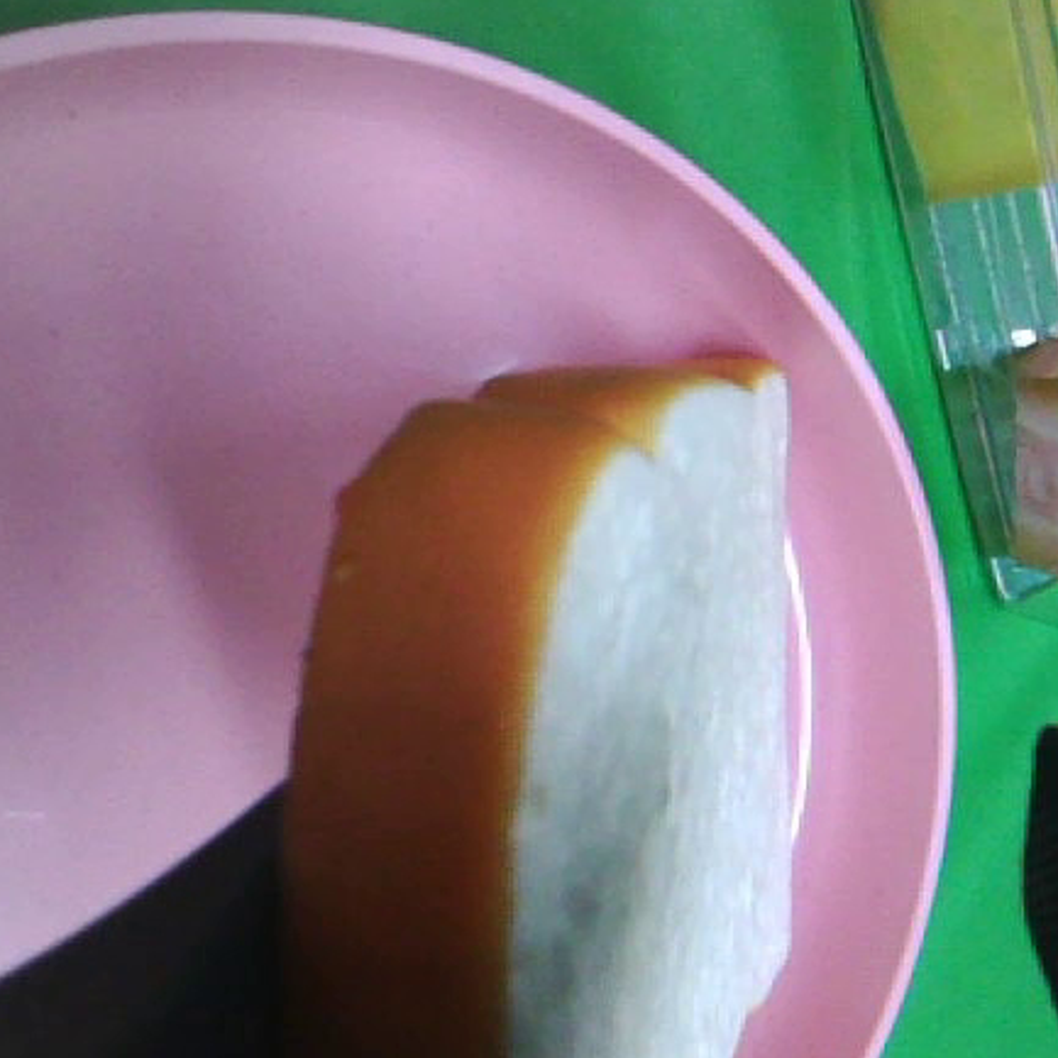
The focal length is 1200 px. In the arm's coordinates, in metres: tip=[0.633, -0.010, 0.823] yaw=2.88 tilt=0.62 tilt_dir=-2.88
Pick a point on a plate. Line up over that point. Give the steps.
Plate: at (233, 235)
Where the gripper would land: (417, 665)
Gap right in the image ≈ -0.028 m
Gap up in the image ≈ 0.063 m
Image right, in the arm's axes = (cos(yaw), sin(yaw)) = (cos(2.88), sin(2.88)) = (-0.966, 0.259)
Image up, in the arm's axes = (-sin(yaw), cos(yaw)) = (-0.259, -0.966)
Move = gap right * image right + gap up * image up = -0.028 * (-0.966, 0.259) + 0.063 * (-0.259, -0.966) = (0.011, -0.068) m
Target = tip + move = (0.633, -0.010) + (0.011, -0.068) = (0.644, -0.078) m
Length of the move = sqrt(0.011^2 + (-0.068)^2) = 0.069 m
Lined up to begin with (within 0.02 m)? 0.069 >= 0.02, so no
